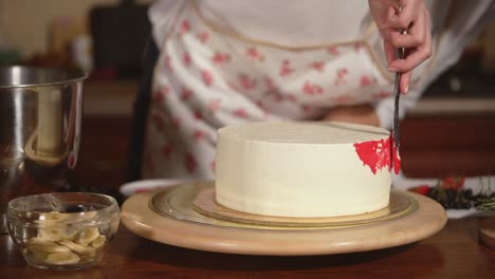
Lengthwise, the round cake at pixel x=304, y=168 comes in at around 0.2 m.
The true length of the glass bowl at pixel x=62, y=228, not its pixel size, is 0.1 m.
